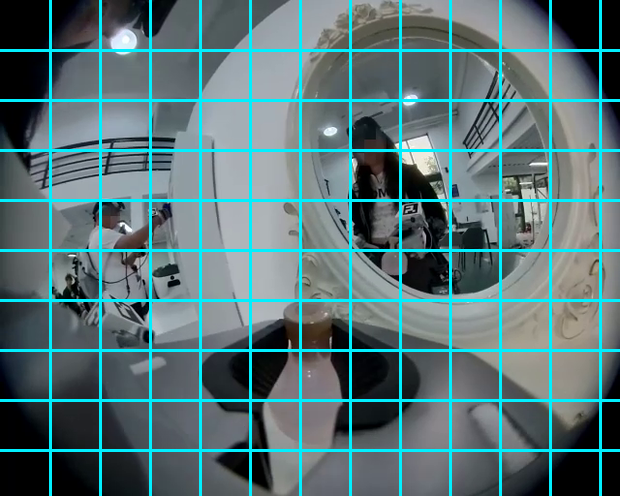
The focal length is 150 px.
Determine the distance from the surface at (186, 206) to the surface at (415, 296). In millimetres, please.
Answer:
1008
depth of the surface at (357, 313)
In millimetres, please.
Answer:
252
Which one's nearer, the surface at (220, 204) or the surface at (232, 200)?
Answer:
surface at (232, 200)
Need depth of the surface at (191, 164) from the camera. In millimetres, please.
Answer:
658
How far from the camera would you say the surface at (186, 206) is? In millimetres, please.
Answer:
649
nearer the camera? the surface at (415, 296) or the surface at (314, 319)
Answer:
surface at (314, 319)
